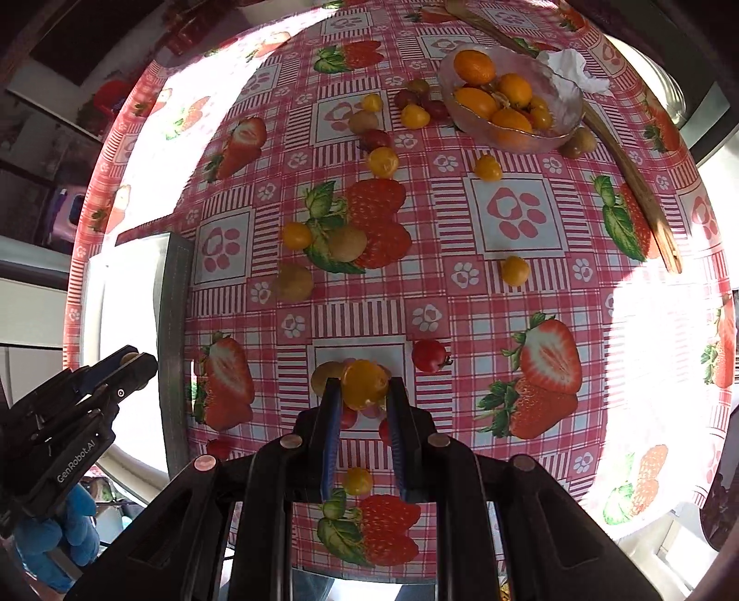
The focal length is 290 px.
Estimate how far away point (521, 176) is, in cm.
18.1
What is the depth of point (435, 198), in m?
0.195
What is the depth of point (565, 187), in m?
0.172
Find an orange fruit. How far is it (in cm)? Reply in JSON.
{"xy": [478, 101], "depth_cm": 16.2}
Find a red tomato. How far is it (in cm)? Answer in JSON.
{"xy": [429, 355], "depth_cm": 16.9}
